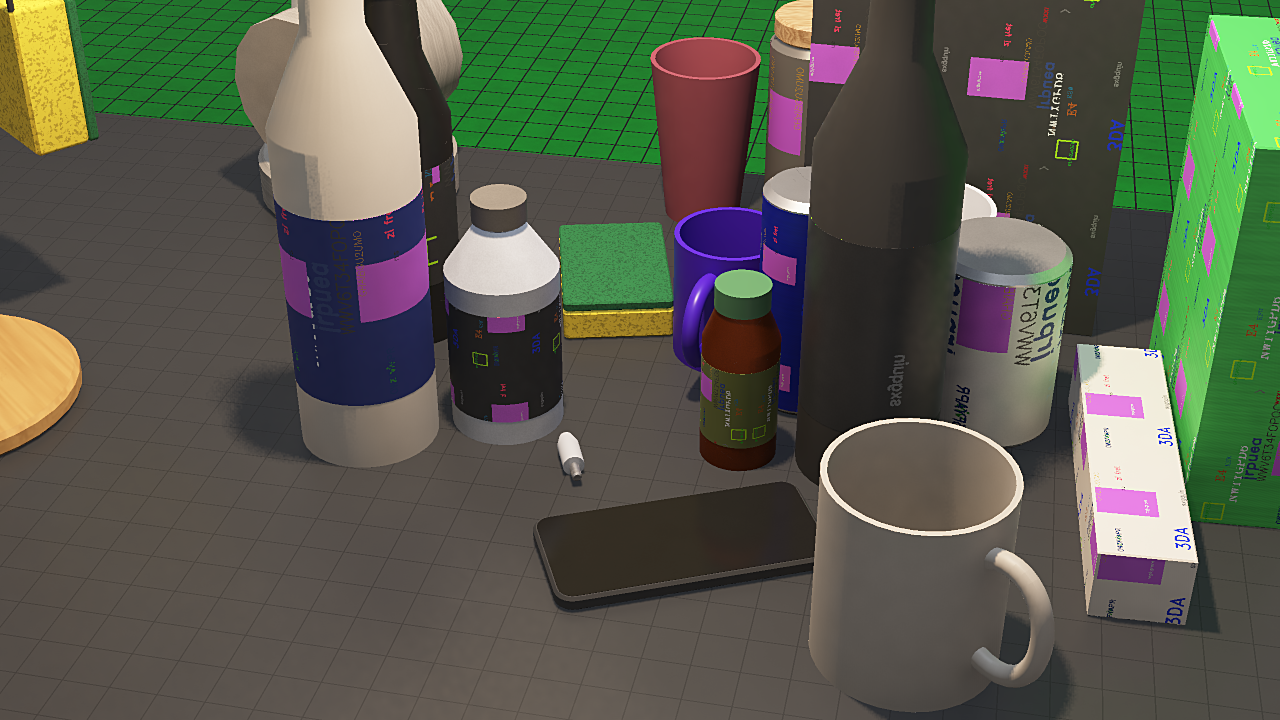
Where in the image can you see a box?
[1130,487]

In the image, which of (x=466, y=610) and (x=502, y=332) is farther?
(x=502, y=332)

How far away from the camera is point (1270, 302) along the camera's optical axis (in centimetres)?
84.1

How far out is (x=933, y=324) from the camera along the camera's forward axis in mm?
883

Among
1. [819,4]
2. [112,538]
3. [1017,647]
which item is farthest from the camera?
[819,4]

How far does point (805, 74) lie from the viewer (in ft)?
3.684

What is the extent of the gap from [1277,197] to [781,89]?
0.397 meters

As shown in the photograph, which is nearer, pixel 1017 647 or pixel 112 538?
pixel 1017 647

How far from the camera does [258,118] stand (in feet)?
3.859

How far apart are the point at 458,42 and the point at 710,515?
450 mm

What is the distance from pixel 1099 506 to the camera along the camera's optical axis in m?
0.859

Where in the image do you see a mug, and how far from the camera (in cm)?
[920, 586], 75.5 cm

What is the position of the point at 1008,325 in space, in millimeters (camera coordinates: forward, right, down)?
(921, 193, -18)

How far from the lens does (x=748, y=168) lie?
2.937m

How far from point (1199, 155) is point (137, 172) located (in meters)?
0.735

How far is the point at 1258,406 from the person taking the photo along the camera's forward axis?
34.30 inches

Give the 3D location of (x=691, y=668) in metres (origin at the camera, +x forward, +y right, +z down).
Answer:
(0.817, 0.024, 0.143)

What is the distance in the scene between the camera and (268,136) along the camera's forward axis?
2.864 ft

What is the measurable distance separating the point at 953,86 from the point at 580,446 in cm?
29.7
